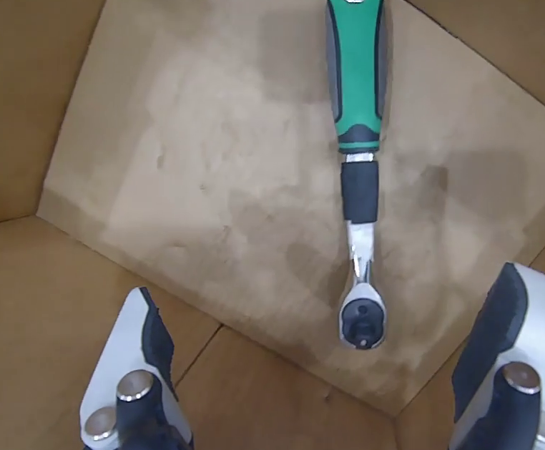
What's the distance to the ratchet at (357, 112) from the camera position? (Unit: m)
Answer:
0.170 m
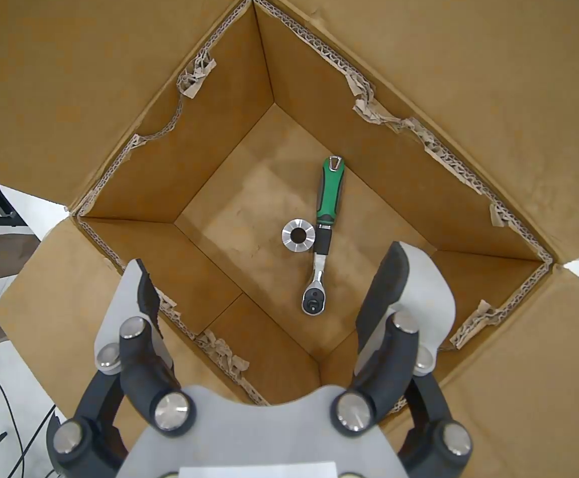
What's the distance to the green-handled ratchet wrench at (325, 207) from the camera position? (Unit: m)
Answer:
0.308 m
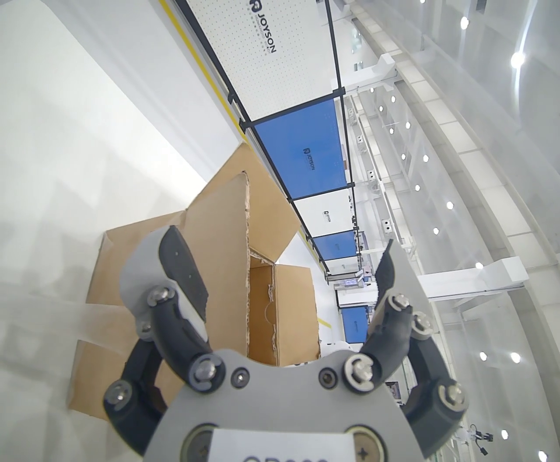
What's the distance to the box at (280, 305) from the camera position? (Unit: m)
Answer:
0.502 m
